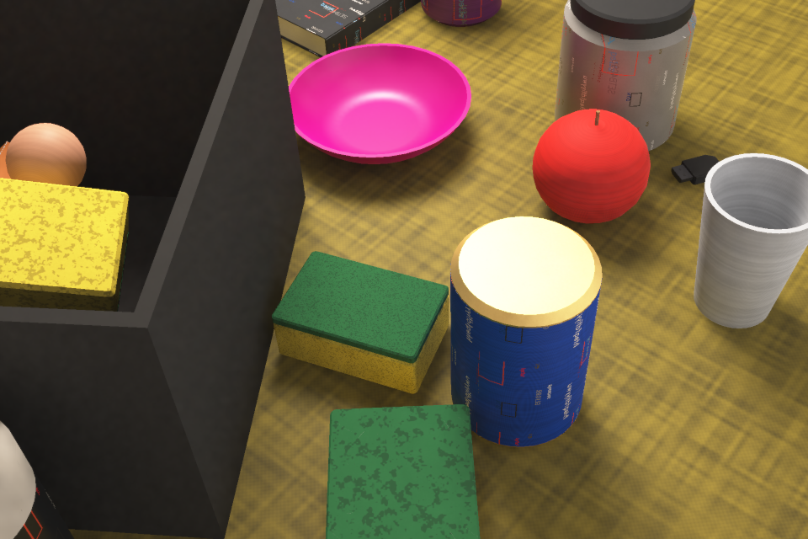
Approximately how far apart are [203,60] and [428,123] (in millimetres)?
193

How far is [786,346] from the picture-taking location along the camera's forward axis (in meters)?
0.57

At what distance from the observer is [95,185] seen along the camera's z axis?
67.3cm

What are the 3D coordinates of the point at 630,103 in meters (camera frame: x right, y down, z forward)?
(0.152, -0.112, 0.648)

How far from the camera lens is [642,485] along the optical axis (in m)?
0.51

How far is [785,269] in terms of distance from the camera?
0.54m

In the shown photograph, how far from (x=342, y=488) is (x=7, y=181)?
22.0cm

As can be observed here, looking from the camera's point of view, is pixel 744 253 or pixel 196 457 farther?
pixel 744 253

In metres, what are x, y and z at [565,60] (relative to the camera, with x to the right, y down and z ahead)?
(0.111, -0.143, 0.661)

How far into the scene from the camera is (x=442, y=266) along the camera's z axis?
62.3 cm

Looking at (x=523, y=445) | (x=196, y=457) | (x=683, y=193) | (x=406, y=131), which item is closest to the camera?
(x=196, y=457)

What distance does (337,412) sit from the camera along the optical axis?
508 millimetres

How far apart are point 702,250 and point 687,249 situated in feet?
0.23

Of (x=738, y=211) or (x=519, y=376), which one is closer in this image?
(x=519, y=376)

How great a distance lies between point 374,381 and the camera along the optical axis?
55.9 centimetres

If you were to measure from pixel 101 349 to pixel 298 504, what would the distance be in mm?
167

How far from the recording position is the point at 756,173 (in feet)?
1.82
